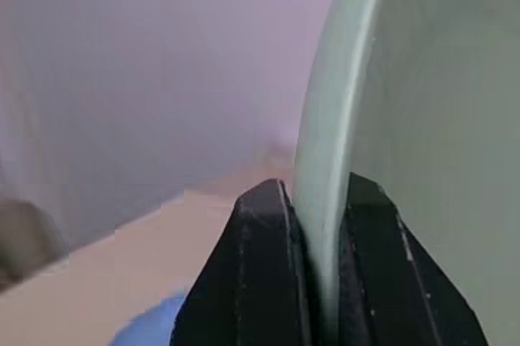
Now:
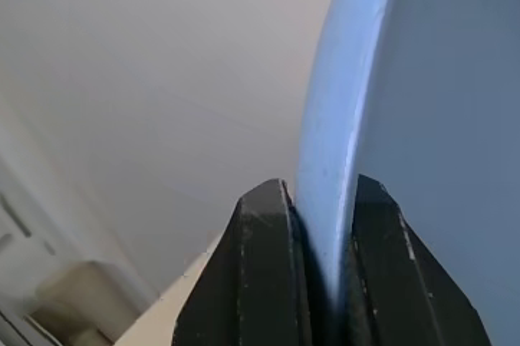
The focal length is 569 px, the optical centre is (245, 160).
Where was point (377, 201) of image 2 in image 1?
on the gripper
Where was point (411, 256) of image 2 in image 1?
on the gripper
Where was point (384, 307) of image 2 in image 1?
on the gripper
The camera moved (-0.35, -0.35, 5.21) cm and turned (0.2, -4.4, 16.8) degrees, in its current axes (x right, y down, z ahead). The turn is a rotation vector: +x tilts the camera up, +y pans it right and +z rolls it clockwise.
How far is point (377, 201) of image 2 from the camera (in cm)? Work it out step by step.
In image 1: it moves with the camera, so can't triangulate
Estimated depth ~ 7.8 cm
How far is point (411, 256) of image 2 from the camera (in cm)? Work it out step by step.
In image 1: it moves with the camera, so can't triangulate
Estimated depth ~ 6.9 cm
